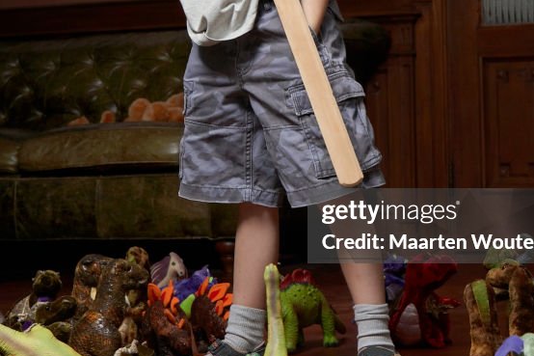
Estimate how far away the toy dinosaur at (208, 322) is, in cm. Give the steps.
Opposite edges: (210, 290), (196, 348)
Actual span ≈ 11.4 cm
Span in the image = √((210 − 196)² + (348 − 290)²) = 60 px
Focal length ≈ 1140 px
Depth = focal length × actual span ÷ span in the image = 1140 × 11.4 ÷ 60 = 216.6 cm
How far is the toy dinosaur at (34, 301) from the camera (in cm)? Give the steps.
Opposite edges: (56, 272), (13, 329)
Actual span ≈ 12.3 cm
Span in the image = √((56 − 13)² + (329 − 272)²) = 71 px
Depth = focal length × actual span ÷ span in the image = 1140 × 12.3 ÷ 71 = 197.5 cm
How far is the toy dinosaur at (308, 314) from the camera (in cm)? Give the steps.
Opposite edges: (295, 269), (295, 352)
Actual span ≈ 16.3 cm
Span in the image = 352 − 269 = 83 px
Depth = focal length × actual span ÷ span in the image = 1140 × 16.3 ÷ 83 = 223.9 cm
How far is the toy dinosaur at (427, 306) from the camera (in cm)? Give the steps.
Opposite edges: (426, 262), (427, 347)
Actual span ≈ 16.6 cm
Span in the image = √((427 − 426)² + (347 − 262)²) = 85 px
Depth = focal length × actual span ÷ span in the image = 1140 × 16.6 ÷ 85 = 222.6 cm
